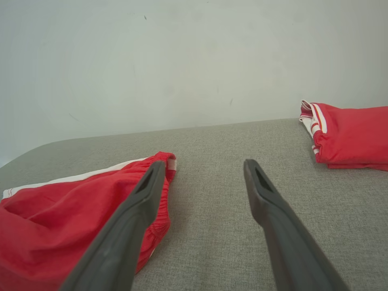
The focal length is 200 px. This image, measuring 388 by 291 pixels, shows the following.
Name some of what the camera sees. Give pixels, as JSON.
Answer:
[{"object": "elastic waistband", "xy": [164, 209]}]

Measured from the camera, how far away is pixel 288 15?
0.420 metres

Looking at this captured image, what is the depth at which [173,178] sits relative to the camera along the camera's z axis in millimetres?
269

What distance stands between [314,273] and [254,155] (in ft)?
0.766

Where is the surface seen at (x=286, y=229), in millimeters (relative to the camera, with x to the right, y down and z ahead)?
(32, 29, 64)

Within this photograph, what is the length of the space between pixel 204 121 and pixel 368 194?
45.5 centimetres

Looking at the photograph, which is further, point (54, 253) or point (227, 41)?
point (227, 41)

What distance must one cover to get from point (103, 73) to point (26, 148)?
54.2 cm

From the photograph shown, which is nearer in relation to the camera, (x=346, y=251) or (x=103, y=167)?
(x=346, y=251)

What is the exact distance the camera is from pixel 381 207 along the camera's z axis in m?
0.161

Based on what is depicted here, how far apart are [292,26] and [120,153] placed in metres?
0.447

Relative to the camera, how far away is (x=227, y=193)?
22.3 cm

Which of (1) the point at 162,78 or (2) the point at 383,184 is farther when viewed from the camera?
(1) the point at 162,78

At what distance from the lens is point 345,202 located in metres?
0.175

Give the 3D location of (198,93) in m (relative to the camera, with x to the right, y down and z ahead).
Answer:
(0.013, -0.141, 0.556)

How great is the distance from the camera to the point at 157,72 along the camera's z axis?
55.9 cm

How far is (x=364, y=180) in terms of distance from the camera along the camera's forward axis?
19.0 centimetres

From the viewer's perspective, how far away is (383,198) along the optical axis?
0.168 m
